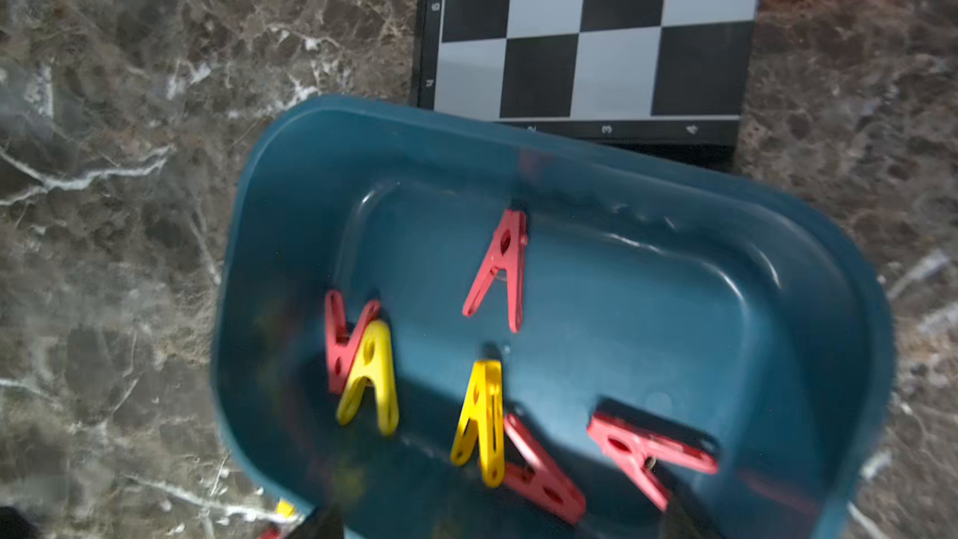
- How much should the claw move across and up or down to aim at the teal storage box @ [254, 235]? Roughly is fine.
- Left 0.11 metres and up 0.03 metres.
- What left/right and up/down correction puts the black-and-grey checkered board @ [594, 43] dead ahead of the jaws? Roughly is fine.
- Right 0.04 metres and up 0.11 metres.
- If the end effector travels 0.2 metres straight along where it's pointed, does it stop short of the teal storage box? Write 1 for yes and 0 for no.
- 0
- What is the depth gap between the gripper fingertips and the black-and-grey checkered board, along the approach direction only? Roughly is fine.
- 0.12 metres.
